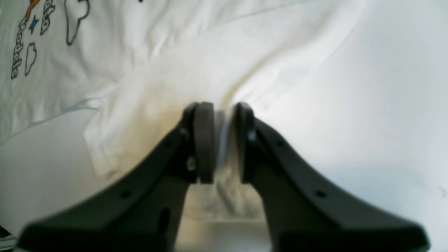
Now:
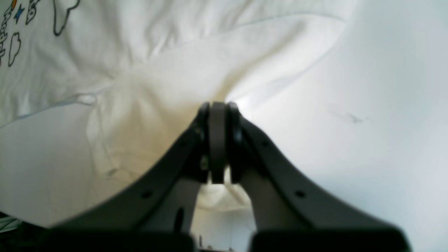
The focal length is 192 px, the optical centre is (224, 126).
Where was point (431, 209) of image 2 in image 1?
out of view
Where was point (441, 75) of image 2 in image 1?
out of view
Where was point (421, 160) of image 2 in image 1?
out of view
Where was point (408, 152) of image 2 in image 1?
out of view
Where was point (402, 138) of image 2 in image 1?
out of view
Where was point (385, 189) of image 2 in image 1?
out of view
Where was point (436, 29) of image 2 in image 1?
out of view
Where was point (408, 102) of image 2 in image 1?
out of view
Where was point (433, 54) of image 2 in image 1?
out of view
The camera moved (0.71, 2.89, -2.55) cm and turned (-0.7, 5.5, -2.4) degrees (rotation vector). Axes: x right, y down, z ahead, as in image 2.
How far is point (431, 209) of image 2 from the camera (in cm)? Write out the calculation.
Match in image 1: out of view, so can't triangulate
Estimated depth: about 9.4 cm
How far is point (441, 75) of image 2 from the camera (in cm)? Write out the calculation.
Match in image 1: out of view, so can't triangulate
Estimated depth: about 9.6 cm
